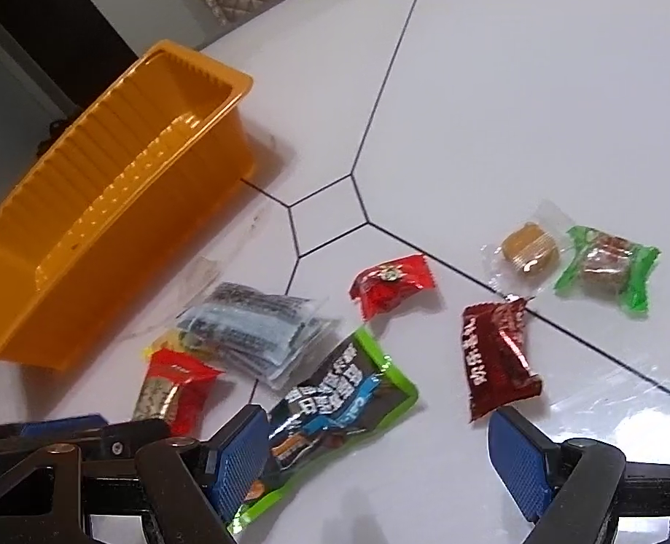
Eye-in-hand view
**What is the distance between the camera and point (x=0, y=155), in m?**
Looks like 2.370 m.

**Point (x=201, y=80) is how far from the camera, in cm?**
The camera is 39.3 cm from point (x=201, y=80).

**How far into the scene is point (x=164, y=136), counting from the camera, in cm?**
It's 48.7 cm away.

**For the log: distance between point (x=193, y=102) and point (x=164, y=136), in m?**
Approximately 0.047 m.

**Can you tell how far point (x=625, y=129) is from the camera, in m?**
Somewhere near 0.258 m.

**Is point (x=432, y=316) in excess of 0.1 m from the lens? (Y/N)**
Y

